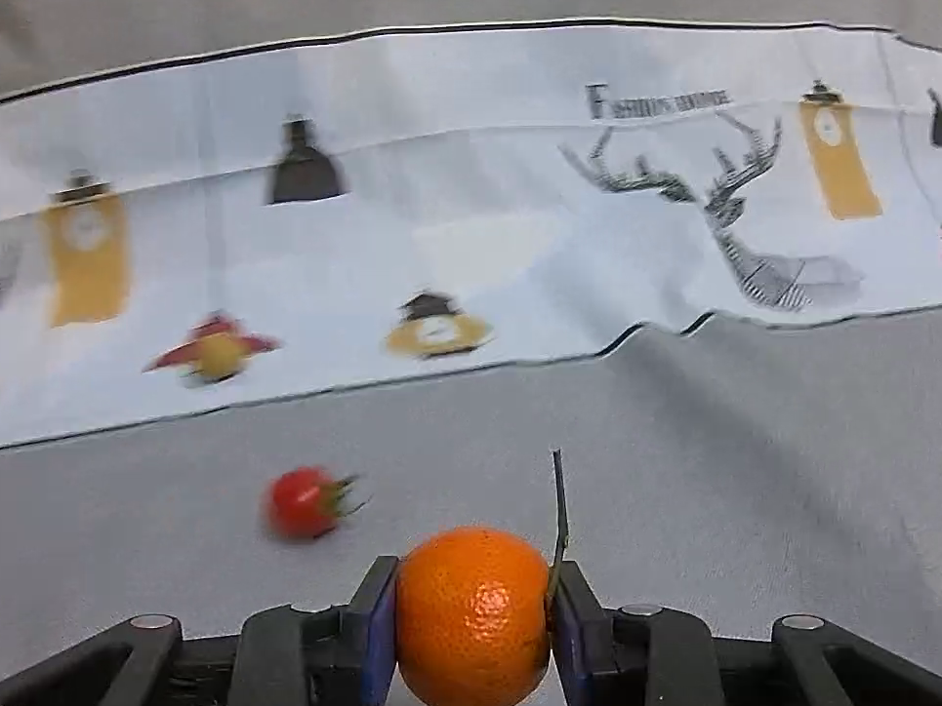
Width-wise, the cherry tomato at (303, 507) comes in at 3.5 cm.
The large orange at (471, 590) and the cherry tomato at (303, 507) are 18.3 cm apart.
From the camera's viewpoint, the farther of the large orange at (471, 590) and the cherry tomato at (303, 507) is the cherry tomato.
